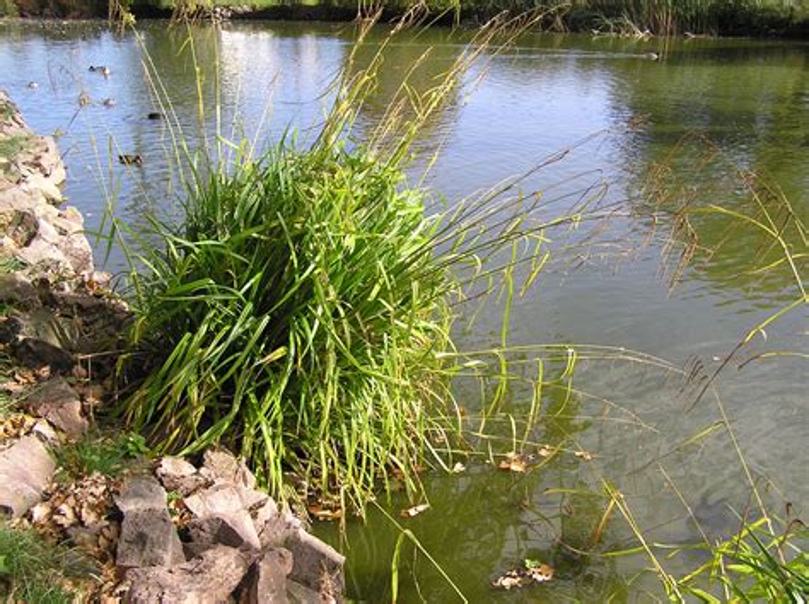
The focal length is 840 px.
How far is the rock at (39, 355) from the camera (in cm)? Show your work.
Endpoints: (11, 347), (75, 362)
True size ≈ 27.1 cm
Apparent size = sqrt((75 - 11)^2 + (362 - 347)^2) = 66 px
Depth = focal length * true size / apparent size = 840 * 27.1 / 66 = 344.9 cm
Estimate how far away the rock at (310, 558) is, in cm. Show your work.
Endpoints: (284, 545), (344, 580)
True size ≈ 24.1 cm
Apparent size = sqrt((344 - 284)^2 + (580 - 545)^2) = 69 px
Depth = focal length * true size / apparent size = 840 * 24.1 / 69 = 293.4 cm
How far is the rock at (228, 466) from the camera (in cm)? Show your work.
Endpoints: (200, 468), (256, 480)
True size ≈ 22.3 cm
Apparent size = sqrt((256 - 200)^2 + (480 - 468)^2) = 57 px
Depth = focal length * true size / apparent size = 840 * 22.3 / 57 = 328.6 cm
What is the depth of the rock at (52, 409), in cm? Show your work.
Endpoints: (30, 392), (87, 428)
True size ≈ 25.9 cm
Apparent size = sqrt((87 - 30)^2 + (428 - 392)^2) = 67 px
Depth = focal length * true size / apparent size = 840 * 25.9 / 67 = 324.7 cm
